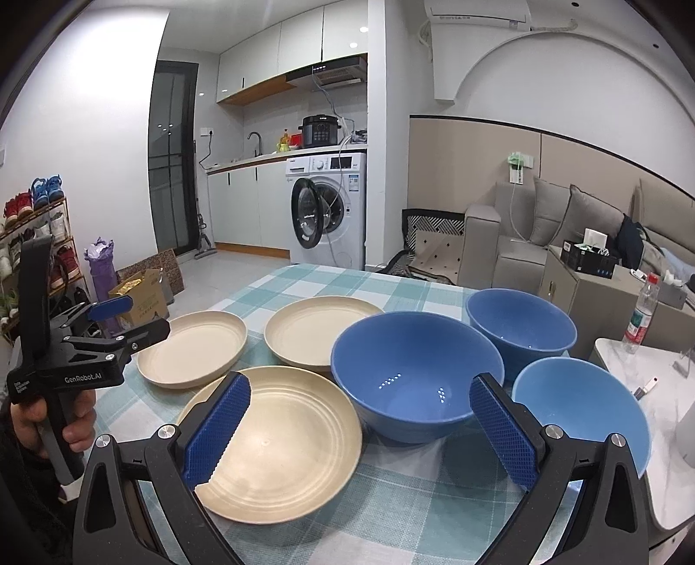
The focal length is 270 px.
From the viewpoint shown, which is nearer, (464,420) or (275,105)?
(464,420)

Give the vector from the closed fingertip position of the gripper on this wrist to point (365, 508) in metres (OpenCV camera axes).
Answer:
(0.004, 0.144, 0.051)

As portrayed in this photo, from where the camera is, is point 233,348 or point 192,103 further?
point 192,103

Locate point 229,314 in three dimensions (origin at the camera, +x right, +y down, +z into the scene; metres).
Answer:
(-0.228, 0.024, 0.427)

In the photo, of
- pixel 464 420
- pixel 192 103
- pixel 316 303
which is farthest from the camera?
pixel 192 103

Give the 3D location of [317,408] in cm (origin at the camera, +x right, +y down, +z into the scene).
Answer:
(-4.7, 11.8, 27.6)

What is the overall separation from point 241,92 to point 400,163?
6.011 feet

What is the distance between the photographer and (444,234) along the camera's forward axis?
2.012m

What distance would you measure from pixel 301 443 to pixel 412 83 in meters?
2.355

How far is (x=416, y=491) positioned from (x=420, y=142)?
216.4 cm

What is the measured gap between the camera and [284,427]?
0.253 metres

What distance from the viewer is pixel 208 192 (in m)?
2.317

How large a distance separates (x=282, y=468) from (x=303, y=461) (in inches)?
0.88

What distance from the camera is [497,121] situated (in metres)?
1.451

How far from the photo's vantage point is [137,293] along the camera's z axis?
40.56 inches

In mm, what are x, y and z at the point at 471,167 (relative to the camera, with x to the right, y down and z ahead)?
(837, -1005, 1700)

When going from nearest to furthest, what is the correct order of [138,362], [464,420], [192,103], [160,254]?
1. [464,420]
2. [138,362]
3. [160,254]
4. [192,103]

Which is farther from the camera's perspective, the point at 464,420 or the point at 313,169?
the point at 313,169

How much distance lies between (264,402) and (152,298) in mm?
1373

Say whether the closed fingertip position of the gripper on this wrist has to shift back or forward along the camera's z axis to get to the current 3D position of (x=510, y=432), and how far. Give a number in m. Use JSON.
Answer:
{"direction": "back", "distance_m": 0.059}

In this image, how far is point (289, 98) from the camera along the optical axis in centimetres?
204.1

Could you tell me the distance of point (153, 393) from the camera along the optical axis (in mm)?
274

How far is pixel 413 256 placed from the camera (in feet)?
7.091

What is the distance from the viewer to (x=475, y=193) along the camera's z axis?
177.1 cm

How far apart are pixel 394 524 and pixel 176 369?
356 millimetres

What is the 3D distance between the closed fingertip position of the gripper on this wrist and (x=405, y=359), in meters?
0.195

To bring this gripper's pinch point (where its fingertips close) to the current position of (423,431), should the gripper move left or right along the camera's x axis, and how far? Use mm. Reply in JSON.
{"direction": "right", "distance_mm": 48}
